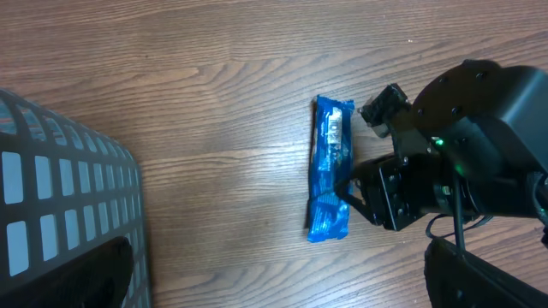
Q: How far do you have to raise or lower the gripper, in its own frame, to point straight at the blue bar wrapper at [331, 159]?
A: Go 3.7 inches down.
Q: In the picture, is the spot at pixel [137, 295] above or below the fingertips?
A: The spot at pixel [137, 295] appears below the fingertips in the picture.
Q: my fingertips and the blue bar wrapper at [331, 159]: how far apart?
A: About 11.2 inches straight-line.
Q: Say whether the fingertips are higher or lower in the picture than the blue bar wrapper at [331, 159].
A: The fingertips are lower in the picture.
